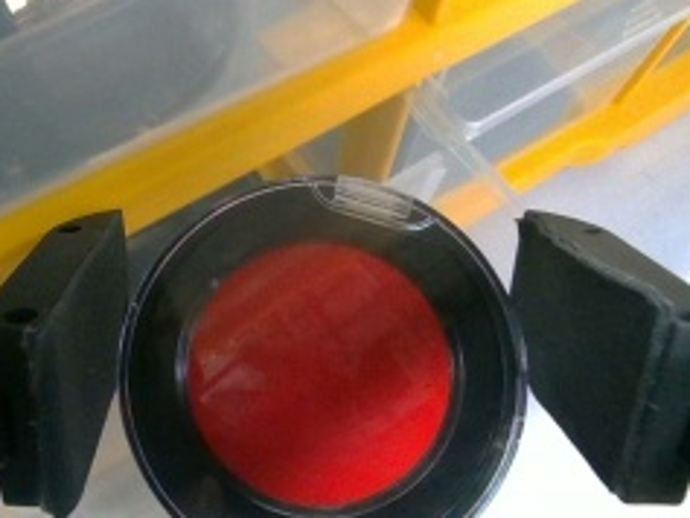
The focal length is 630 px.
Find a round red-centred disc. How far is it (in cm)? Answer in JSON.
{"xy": [318, 350], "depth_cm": 8.6}
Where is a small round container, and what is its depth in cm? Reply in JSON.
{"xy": [324, 391], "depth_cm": 8.5}
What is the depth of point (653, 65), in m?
0.215
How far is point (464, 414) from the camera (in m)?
0.085
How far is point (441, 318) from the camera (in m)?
0.087
